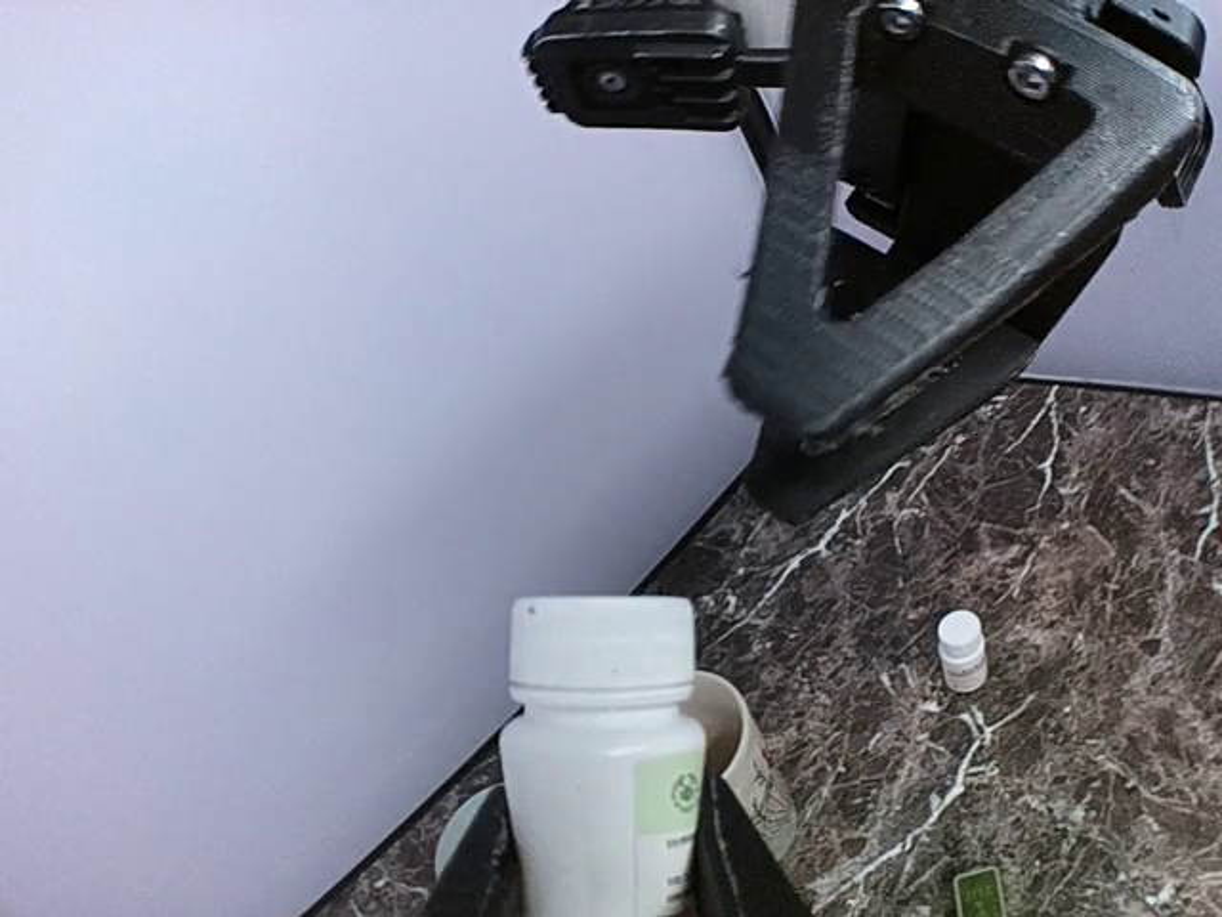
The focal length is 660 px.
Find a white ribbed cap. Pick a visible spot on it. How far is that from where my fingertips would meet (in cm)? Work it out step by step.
Where the fingertips would meet: pixel (610, 809), depth: about 9.2 cm
White ribbed cap: pixel (569, 640), depth: about 7.9 cm
Ahead = object depth - fingertip depth = 7.9 - 9.2 = -1.3 cm
Right of the fingertips: about -0.6 cm
Down from the fingertips: about -3.2 cm
Total distance = sqrt(ahead^2 + right^2 + down^2) = sqrt((-1.3)^2 + (-0.6)^2 + (-3.2)^2) = 3.5 cm
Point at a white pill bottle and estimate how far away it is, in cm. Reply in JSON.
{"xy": [600, 753], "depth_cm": 7.3}
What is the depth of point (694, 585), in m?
0.632
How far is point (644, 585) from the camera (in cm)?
69.2
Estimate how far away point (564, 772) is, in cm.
7.3
